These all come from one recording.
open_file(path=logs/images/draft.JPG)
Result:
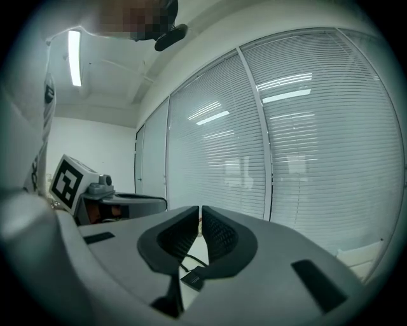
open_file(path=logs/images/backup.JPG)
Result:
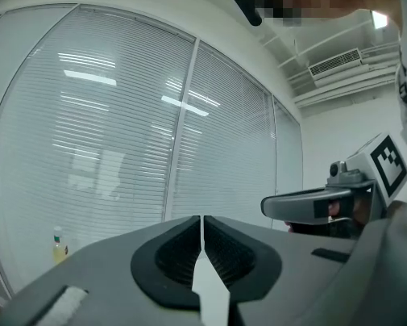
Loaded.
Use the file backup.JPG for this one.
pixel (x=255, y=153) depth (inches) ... 41
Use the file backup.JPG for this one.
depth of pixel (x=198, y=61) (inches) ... 30
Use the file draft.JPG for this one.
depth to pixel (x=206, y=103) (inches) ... 32
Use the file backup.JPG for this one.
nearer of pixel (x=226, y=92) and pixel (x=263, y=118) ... pixel (x=226, y=92)
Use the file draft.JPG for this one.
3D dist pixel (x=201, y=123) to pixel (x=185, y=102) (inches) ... 18
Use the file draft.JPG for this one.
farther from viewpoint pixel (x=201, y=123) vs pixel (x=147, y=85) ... pixel (x=147, y=85)
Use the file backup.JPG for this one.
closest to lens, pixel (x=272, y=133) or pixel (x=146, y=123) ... pixel (x=146, y=123)
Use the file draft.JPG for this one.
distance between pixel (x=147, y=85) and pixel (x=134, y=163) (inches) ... 97
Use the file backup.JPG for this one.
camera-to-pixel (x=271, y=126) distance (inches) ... 49
